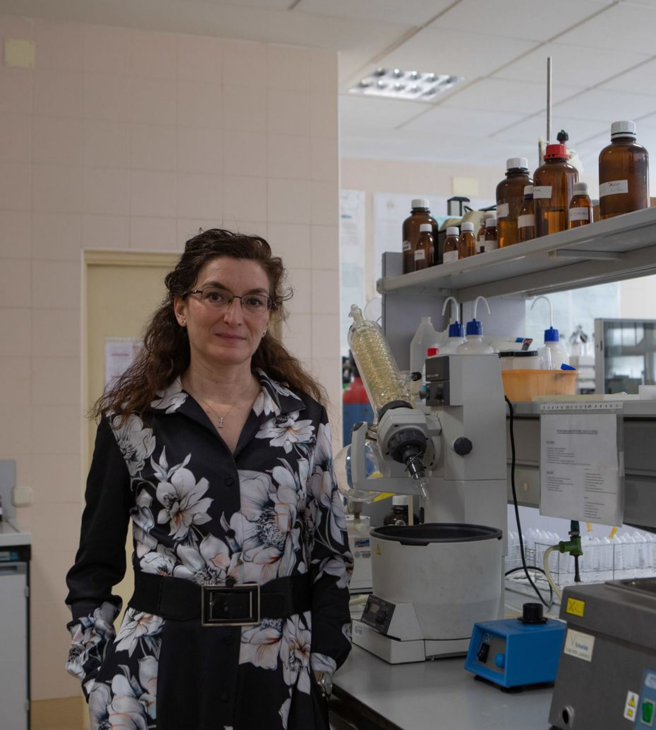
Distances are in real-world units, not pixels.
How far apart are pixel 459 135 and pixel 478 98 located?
630 mm

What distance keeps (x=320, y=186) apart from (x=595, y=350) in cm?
191

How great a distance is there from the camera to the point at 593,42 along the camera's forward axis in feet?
13.0

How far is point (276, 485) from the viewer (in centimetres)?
151

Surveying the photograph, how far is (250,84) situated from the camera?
404 cm

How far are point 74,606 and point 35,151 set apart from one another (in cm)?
270

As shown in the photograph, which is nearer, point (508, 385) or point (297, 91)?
point (508, 385)

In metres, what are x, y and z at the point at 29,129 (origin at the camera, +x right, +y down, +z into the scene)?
(-1.27, -1.01, 3.72)

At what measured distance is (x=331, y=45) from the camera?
13.3ft

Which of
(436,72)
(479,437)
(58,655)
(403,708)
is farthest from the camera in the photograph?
(436,72)

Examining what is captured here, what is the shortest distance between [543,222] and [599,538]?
0.88 metres

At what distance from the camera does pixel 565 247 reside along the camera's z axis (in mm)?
1818

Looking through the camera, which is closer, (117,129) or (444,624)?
(444,624)

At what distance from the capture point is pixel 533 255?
1950 millimetres

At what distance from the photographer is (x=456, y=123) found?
16.8 feet

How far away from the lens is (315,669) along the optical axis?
1.51 meters

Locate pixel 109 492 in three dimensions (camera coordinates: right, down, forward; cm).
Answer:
(-38, 22, 153)

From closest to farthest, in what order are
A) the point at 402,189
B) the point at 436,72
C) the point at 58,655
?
the point at 58,655, the point at 436,72, the point at 402,189

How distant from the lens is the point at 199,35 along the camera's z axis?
155 inches

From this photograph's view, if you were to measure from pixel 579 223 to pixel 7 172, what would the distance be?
2.71m

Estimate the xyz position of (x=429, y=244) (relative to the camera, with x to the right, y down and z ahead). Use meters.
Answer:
(0.29, -0.34, 2.45)

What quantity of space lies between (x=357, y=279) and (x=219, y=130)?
74.6 inches

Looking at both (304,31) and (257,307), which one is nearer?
(257,307)
